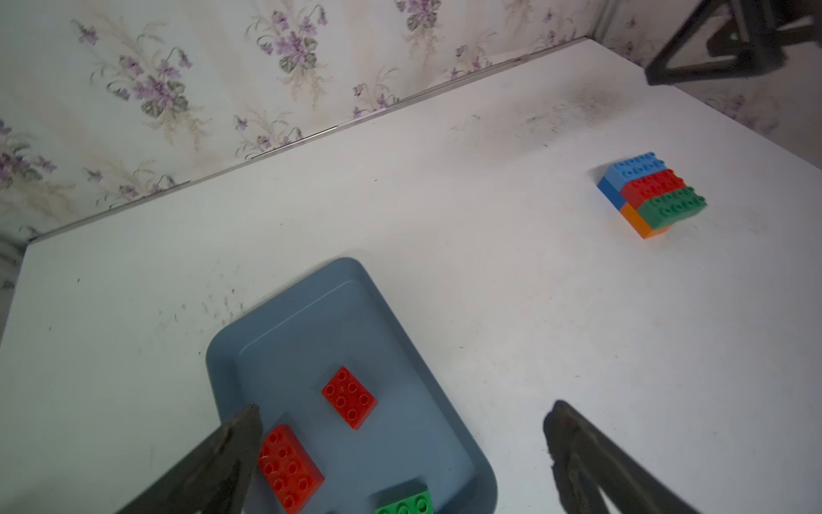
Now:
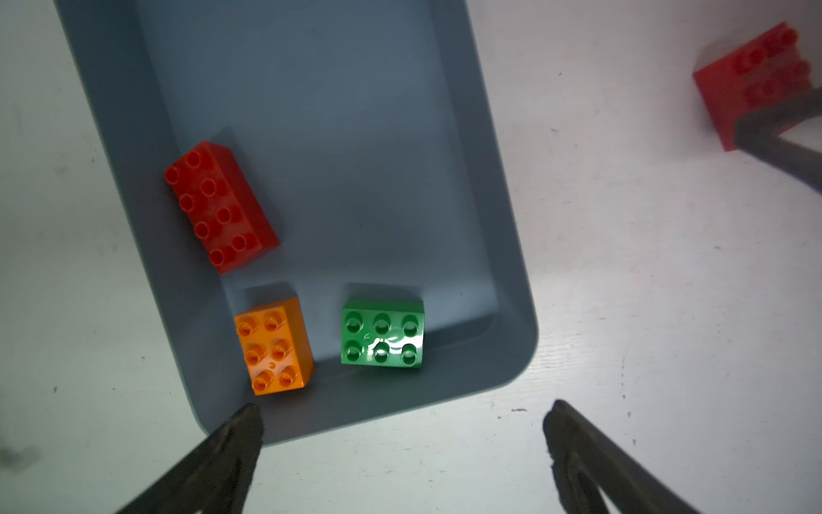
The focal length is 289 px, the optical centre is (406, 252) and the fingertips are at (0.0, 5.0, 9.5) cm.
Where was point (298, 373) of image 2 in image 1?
out of view
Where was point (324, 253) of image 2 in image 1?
[355, 474]
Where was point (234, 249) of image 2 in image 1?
[299, 492]
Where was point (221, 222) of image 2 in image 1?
[290, 474]
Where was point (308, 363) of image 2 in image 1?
out of view
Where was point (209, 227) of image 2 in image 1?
[283, 481]
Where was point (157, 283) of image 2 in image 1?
out of view
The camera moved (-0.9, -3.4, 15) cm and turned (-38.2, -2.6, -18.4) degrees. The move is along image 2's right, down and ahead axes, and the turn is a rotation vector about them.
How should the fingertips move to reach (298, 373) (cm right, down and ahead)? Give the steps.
Match in image 1: out of view, so can't triangulate
Depth by eye ≈ 17.1 cm
Right of the camera ≈ -6.4 cm
Down from the camera ≈ 6.7 cm
From the fingertips = (right, down, depth) − fingertips = (-6.4, 6.7, 17.1) − (0.0, 5.0, 9.5) = (-6.4, 1.7, 7.6) cm
Is that point where the fingertips would close? no
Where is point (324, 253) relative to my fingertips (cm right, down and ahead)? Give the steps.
Match in image 1: (355, 474)
Lens distortion: small, but non-square pixels can throw off triangulation
Depth by eye ≈ 18.4 cm
Right of the camera = (x − centre x) × depth / focal length = (324 − 406) × 18.4 / 289 = -5.2 cm
Down from the camera = (y − centre y) × depth / focal length = (253 − 252) × 18.4 / 289 = 0.1 cm
From the fingertips = (right, down, depth) − fingertips = (-5.2, 0.1, 18.4) − (0.0, 5.0, 9.5) = (-5.2, -4.9, 8.9) cm
Is that point where the fingertips would close? no
